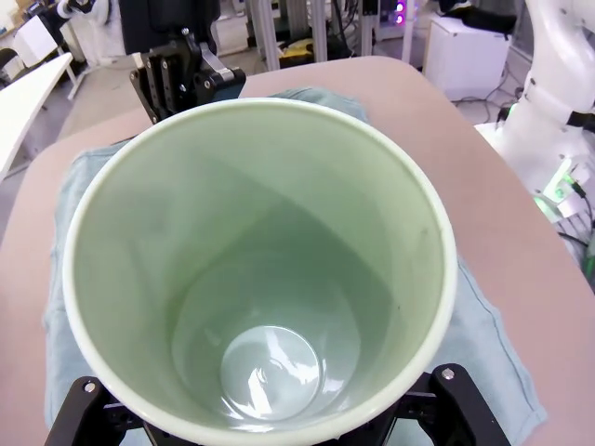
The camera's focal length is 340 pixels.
The camera sees the surface at x=87, y=32 at a depth of 89.9 in.
From the viewpoint of this photo, the surface at x=298, y=254 is 5.7 in away.
The vector from the surface at x=87, y=32 to the surface at x=558, y=195 has a length of 133.9 in.
